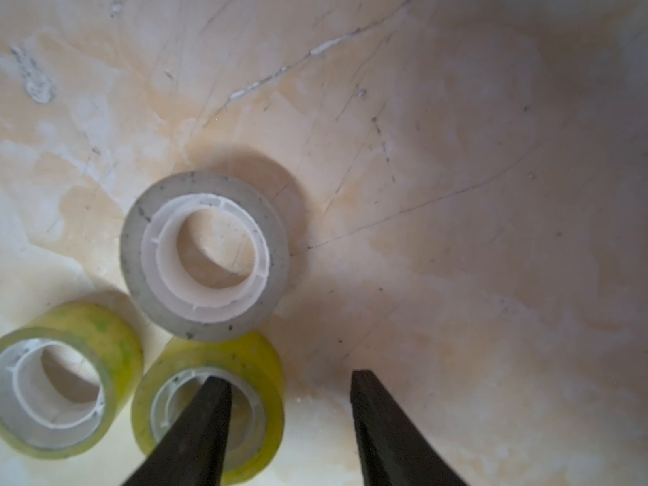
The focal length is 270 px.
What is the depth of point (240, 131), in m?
0.09
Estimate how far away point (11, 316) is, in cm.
9.8
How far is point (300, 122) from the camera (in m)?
0.09
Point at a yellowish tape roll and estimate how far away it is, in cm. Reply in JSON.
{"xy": [56, 375], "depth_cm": 10.2}
